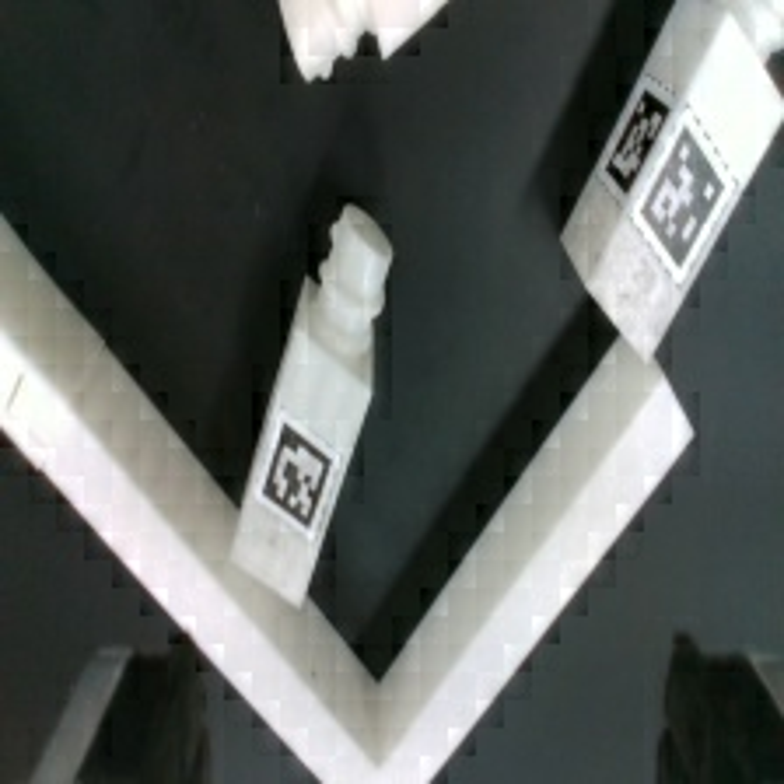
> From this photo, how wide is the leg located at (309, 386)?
0.031 metres
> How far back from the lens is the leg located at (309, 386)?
0.195 metres
